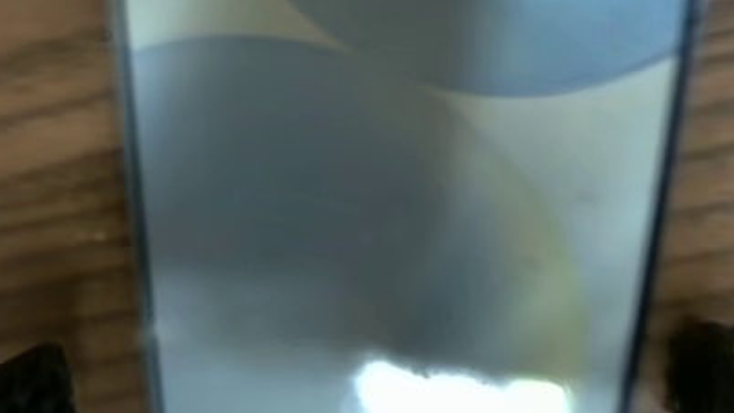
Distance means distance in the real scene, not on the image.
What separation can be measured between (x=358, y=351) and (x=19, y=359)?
1.90 inches

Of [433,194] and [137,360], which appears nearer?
[433,194]

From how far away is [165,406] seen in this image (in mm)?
98

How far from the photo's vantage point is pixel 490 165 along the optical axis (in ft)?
0.26

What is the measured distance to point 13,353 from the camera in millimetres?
104

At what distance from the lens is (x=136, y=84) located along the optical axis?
79mm

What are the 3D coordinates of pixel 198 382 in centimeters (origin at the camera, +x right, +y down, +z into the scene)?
(-2.7, 2.8, 9.5)

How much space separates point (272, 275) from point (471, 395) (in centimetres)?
3.6

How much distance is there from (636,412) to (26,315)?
106 mm

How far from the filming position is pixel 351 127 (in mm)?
79

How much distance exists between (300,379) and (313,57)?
50mm

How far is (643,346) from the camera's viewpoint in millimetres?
91

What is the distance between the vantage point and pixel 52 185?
93 millimetres

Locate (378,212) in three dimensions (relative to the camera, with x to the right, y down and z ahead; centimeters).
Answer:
(0.2, 0.1, 8.4)

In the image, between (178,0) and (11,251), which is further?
(11,251)

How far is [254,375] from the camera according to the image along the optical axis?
9.4 centimetres

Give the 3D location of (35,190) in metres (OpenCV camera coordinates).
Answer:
(-0.053, -0.003, 0.093)

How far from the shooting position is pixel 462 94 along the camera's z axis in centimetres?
7.7
